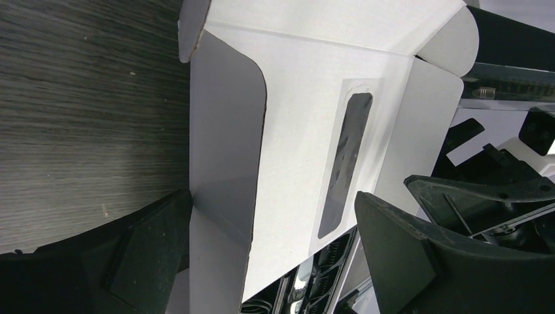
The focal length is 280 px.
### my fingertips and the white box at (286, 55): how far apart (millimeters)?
Around 83 mm

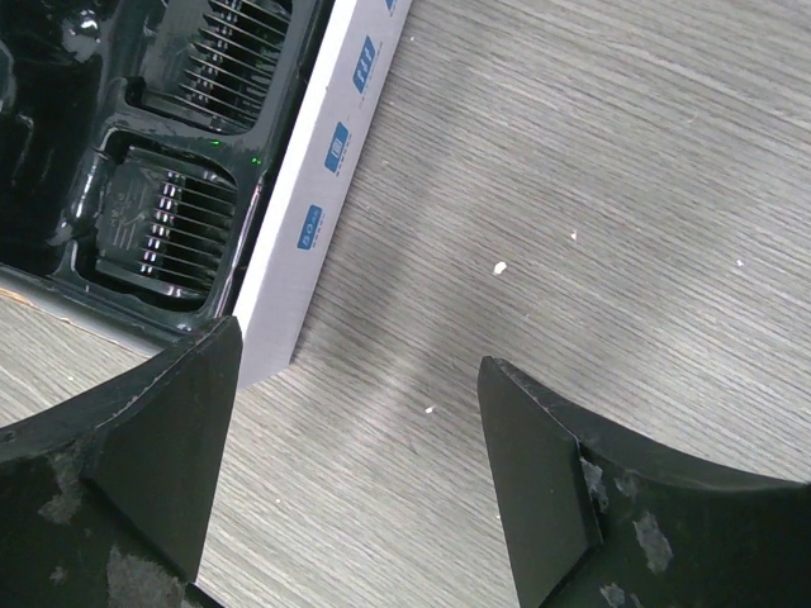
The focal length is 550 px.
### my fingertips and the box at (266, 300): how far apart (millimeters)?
Around 44 mm

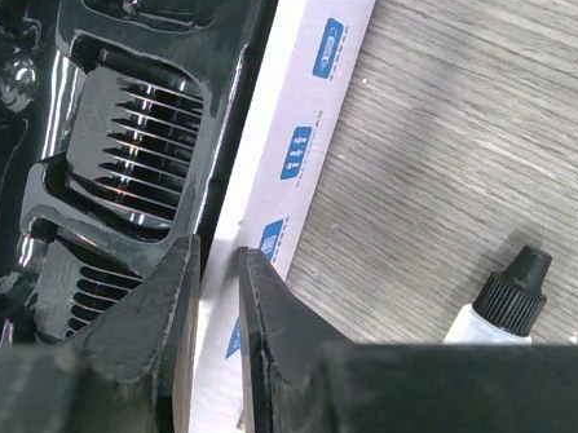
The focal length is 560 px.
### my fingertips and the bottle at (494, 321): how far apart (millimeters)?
Around 79 mm

